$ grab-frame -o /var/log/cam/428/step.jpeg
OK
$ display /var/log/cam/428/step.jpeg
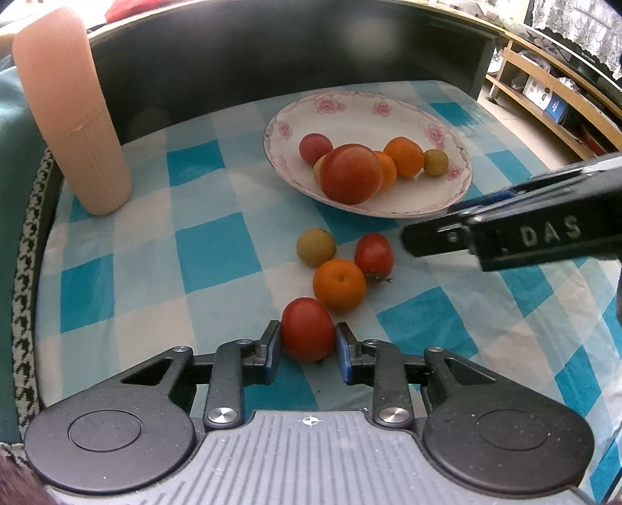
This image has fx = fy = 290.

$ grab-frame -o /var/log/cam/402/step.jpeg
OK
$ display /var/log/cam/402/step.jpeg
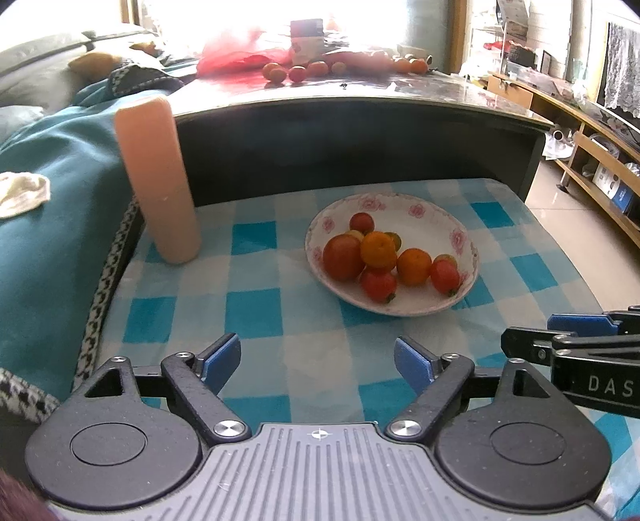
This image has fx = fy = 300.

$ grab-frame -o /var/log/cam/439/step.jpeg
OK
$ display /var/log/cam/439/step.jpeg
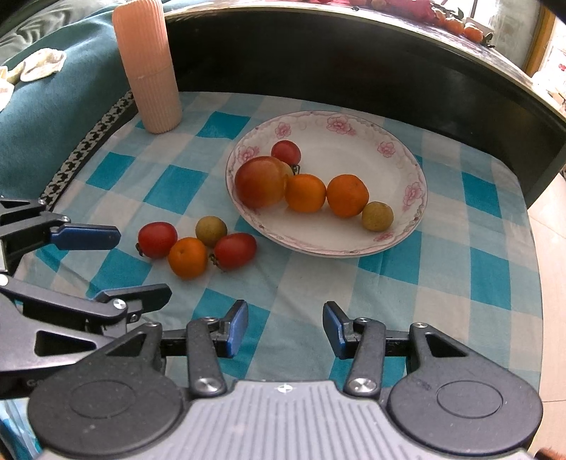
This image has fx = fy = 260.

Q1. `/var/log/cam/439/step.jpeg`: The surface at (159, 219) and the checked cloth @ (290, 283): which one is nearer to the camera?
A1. The checked cloth @ (290, 283)

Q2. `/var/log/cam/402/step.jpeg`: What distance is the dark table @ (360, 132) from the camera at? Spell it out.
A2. Three hundred fifty millimetres

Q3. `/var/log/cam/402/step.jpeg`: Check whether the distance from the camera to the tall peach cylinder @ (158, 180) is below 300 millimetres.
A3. Yes

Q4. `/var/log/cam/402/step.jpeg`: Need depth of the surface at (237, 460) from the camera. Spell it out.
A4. Forty-nine millimetres

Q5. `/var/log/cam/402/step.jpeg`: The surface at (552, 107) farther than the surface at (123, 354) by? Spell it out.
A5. Eight hundred ten millimetres

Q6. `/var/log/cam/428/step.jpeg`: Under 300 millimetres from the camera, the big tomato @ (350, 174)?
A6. Yes

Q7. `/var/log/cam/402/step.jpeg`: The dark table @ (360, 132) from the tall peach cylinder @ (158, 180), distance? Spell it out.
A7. Two hundred forty-six millimetres

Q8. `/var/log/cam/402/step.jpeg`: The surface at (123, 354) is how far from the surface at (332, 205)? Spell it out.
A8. Two hundred seventy-seven millimetres

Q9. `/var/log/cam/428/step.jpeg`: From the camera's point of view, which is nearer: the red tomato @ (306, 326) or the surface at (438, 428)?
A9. The surface at (438, 428)

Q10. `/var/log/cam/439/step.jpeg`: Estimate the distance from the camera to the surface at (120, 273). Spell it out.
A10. Two hundred three millimetres

